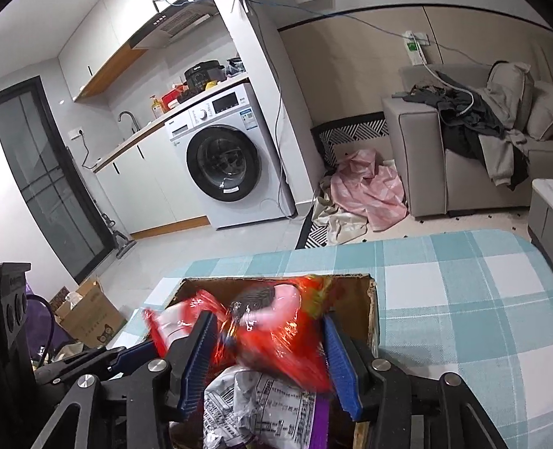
- Please tell me the depth of the spot at (x=219, y=189) as seen from the camera.
- Depth: 1.89m.
- Depth of the spot at (x=254, y=120) from the viewer?
- Approximately 1.54m.
- Straight-line distance, the spot at (x=157, y=225) to the blurred red snack bag at pixel (x=277, y=333)?
- Best guess: 2.57m.
- Tell me the distance from the viewpoint to the blurred red snack bag at pixel (x=277, y=333).
- The blurred red snack bag at pixel (x=277, y=333) sits about 0.11m away.
- How far is the spot at (x=198, y=387) from me, looking through this camera?
- Looks like 0.07m.
- Estimate the distance that separates the spot at (x=154, y=320) and the spot at (x=424, y=203).
- Looks like 1.38m.
